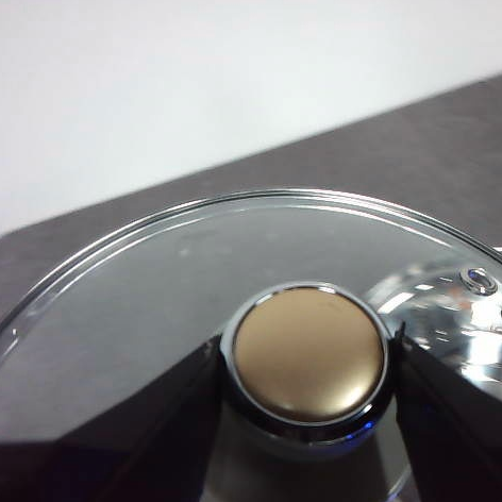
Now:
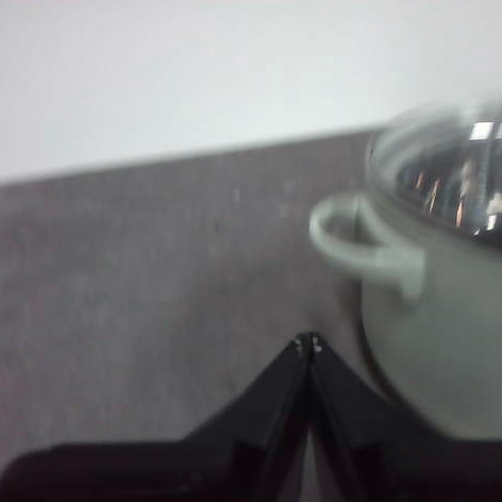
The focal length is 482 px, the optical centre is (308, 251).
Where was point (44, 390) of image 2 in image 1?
out of view
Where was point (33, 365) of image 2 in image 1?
hidden
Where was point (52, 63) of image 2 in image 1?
[47, 148]
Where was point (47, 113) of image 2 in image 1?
[51, 187]
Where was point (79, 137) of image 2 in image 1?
[85, 201]
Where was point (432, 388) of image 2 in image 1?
out of view
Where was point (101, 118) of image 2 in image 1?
[101, 182]
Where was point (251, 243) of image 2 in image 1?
hidden
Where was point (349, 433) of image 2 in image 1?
on the gripper
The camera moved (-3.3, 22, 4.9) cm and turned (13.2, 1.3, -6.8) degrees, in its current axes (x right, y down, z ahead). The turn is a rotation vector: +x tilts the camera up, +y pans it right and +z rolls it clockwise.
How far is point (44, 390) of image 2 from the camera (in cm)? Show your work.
Match in image 1: out of view, so can't triangulate
Estimated depth ~ 32.4 cm
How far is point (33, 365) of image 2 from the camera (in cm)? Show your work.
Match in image 1: hidden, so can't triangulate
Estimated depth ~ 34.7 cm
